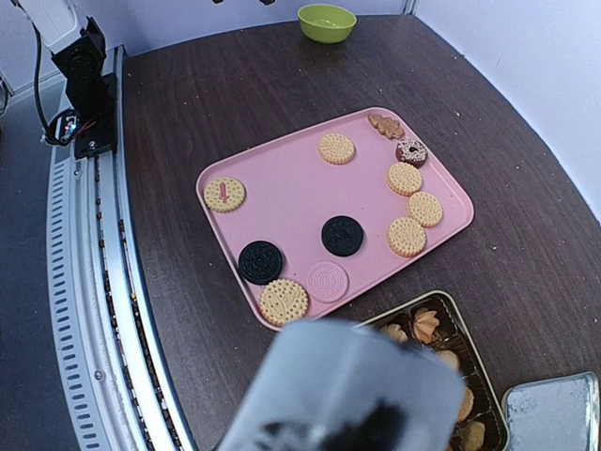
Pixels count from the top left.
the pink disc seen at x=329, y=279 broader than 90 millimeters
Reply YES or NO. NO
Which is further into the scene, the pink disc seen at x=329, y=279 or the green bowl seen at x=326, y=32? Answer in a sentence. Of the pink disc seen at x=329, y=279 and the green bowl seen at x=326, y=32, the more remote from the camera is the green bowl.
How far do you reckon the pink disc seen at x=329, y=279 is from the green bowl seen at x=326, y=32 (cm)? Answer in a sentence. As the crow flies, the pink disc seen at x=329, y=279 to the green bowl seen at x=326, y=32 is 44.1 centimeters.
